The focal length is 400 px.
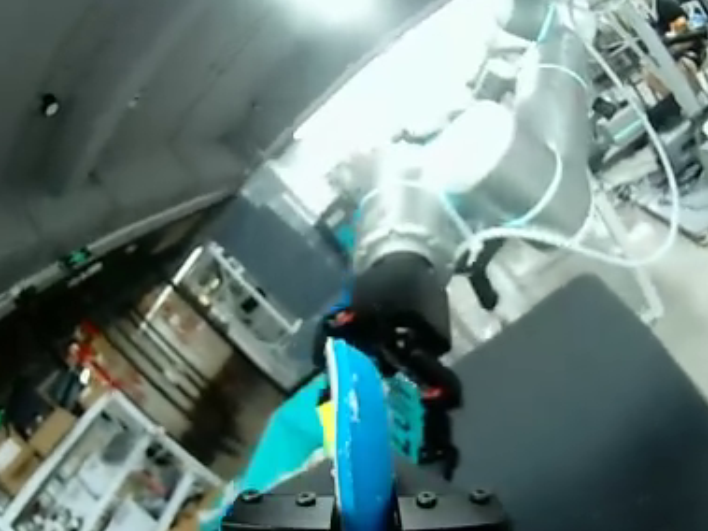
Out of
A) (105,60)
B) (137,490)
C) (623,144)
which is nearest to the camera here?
(137,490)

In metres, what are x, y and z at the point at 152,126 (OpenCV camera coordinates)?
(-2.143, -1.552, 3.670)

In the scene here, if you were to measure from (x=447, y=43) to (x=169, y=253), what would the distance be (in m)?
4.358

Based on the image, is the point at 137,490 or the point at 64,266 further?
the point at 64,266

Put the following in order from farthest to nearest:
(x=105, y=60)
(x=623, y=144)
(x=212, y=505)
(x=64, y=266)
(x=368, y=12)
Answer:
(x=368, y=12), (x=64, y=266), (x=623, y=144), (x=105, y=60), (x=212, y=505)

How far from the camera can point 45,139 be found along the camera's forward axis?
2.290m

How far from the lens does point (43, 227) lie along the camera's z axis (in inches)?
100.99

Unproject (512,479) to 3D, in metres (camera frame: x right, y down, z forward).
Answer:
(0.196, 0.258, 0.405)

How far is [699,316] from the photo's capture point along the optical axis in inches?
41.05

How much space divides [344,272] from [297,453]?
122.4cm

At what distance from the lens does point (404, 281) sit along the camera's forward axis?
0.307m

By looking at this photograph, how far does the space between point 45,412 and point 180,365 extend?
6.059ft

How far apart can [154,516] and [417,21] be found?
219.60 inches

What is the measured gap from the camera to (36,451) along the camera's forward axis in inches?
56.45

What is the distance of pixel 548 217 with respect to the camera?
34.8 cm

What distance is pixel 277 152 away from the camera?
5.576m

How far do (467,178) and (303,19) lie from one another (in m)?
4.427

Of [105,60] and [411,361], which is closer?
[411,361]

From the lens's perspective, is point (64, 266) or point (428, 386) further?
point (64, 266)

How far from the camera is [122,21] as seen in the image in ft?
6.594

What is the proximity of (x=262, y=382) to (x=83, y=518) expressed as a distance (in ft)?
9.043

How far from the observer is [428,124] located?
16.414 feet

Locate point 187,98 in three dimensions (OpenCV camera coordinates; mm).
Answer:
(-1772, -1848, 3732)
